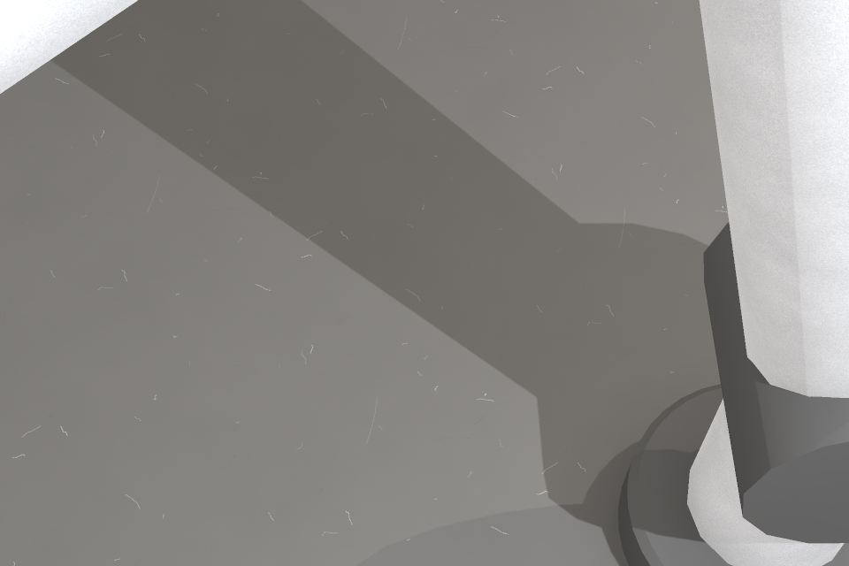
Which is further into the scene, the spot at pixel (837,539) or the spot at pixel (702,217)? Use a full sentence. Of the pair the spot at pixel (837,539) and the spot at pixel (702,217), the one farther out is the spot at pixel (702,217).
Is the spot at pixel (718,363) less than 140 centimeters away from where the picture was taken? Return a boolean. true
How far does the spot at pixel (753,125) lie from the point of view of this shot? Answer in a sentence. The distance between the camera and the spot at pixel (753,125) comes out to 43.2 centimeters.
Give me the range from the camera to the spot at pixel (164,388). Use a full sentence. From where the picture was taken, the spot at pixel (164,388) is about 77.0 centimeters away.
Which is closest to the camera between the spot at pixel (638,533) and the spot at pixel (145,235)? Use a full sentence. In the depth comparison of the spot at pixel (638,533) and the spot at pixel (145,235), the closer one is the spot at pixel (638,533).
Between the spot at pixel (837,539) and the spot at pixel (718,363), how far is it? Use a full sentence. distance from the spot at pixel (718,363) to the spot at pixel (837,539) is roughly 8.5 centimeters
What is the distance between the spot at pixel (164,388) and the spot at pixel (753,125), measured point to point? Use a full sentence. The spot at pixel (164,388) and the spot at pixel (753,125) are 41.7 centimeters apart.
